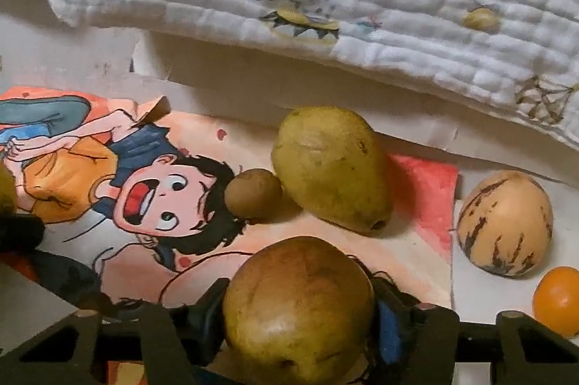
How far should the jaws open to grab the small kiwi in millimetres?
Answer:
about 30 mm
